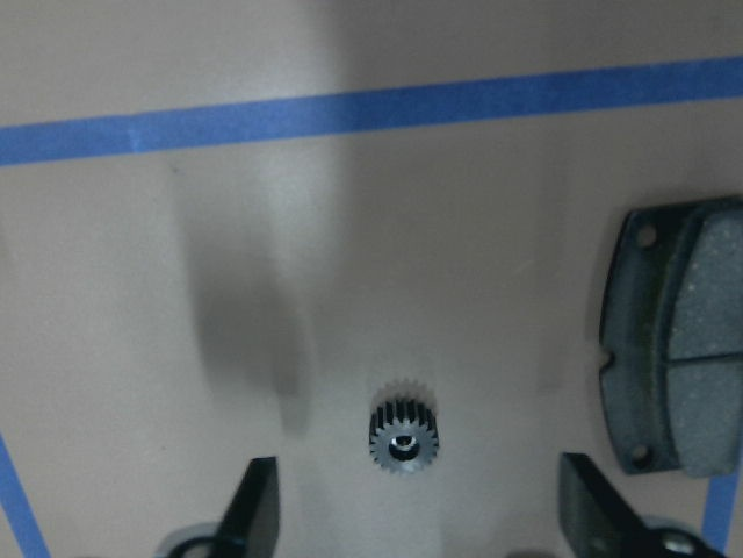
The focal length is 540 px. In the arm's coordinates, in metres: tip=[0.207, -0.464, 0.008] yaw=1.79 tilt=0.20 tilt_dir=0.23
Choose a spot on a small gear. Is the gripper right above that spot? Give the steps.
Small gear: at (403, 435)
Where the gripper would land: (414, 461)
Offset right in the picture ~ -0.003 m
Offset up in the picture ~ 0.009 m
Picture right, in the arm's axes = (cos(yaw), sin(yaw)) = (cos(1.79), sin(1.79)) = (-0.217, 0.976)
Picture up, in the arm's axes = (-sin(yaw), cos(yaw)) = (-0.976, -0.217)
Move = offset right * picture right + offset up * picture up = -0.003 * (-0.217, 0.976) + 0.009 * (-0.976, -0.217) = (-0.008, -0.005) m
Goal = tip + move = (0.207, -0.464) + (-0.008, -0.005) = (0.199, -0.469) m
Length of the move = sqrt((-0.008)**2 + (-0.005)**2) = 0.009 m
Lined up (within 0.02 m)? 0.009 < 0.02, so yes
